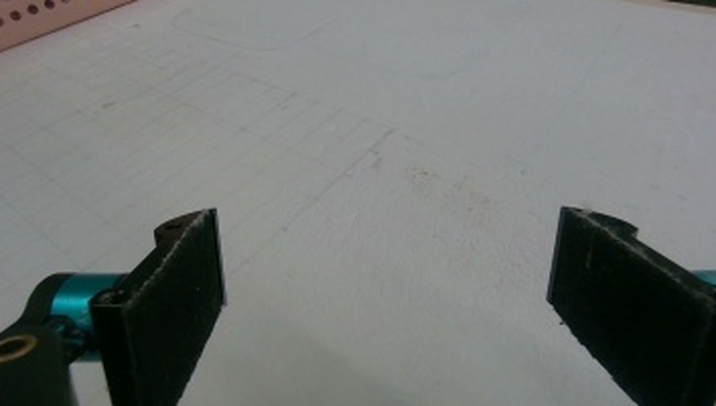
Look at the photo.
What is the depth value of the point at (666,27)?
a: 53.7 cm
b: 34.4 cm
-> b
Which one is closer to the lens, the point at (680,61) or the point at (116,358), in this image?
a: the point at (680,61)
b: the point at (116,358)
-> b
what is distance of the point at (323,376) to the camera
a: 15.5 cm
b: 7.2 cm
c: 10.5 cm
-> a
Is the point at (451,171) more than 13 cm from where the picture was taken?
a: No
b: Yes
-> b
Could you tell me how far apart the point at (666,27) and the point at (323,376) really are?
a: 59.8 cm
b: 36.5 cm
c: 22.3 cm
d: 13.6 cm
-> b
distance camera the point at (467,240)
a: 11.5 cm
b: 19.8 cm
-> b
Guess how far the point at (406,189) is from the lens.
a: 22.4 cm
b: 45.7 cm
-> a
